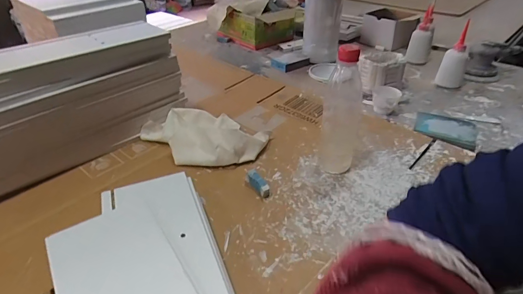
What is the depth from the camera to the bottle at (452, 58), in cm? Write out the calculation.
Edge pixels: (470, 19), (443, 87)
Physical size across the view ≈ 19.1 cm
Size in the image = sqrt((470 - 443)^2 + (87 - 19)^2) = 73 px
Focal length ≈ 340 px
Depth = focal length * physical size / size in the image = 340 * 19.1 / 73 = 89.0 cm
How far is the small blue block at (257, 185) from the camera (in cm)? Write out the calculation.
Edge pixels: (247, 172), (269, 195)
Physical size across the view ≈ 5.5 cm
Size in the image = sqrt((269 - 247)^2 + (195 - 172)^2) = 32 px
Depth = focal length * physical size / size in the image = 340 * 5.5 / 32 = 58.4 cm
